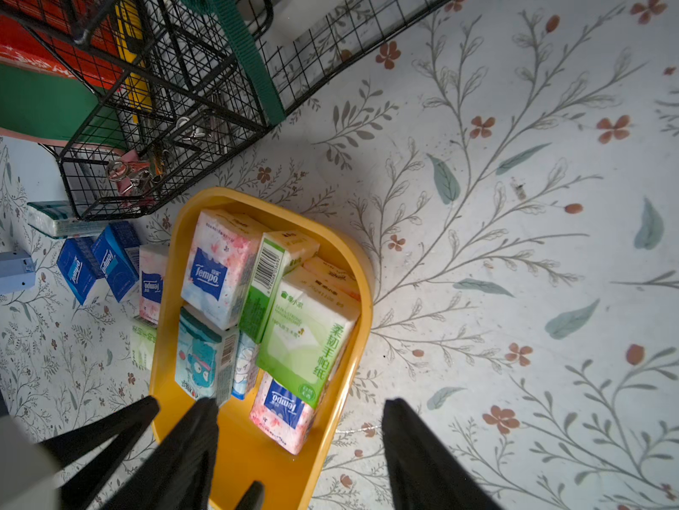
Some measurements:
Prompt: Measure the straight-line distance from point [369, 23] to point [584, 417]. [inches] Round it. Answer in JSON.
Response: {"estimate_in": 11}

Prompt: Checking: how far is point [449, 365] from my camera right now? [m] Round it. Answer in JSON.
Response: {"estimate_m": 0.23}

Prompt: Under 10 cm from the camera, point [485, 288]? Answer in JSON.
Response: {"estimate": false}

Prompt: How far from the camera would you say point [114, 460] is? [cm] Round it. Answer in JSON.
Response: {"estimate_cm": 15}

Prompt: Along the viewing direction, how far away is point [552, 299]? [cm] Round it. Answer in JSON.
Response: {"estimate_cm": 20}

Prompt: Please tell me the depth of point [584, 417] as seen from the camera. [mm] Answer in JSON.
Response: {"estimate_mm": 207}

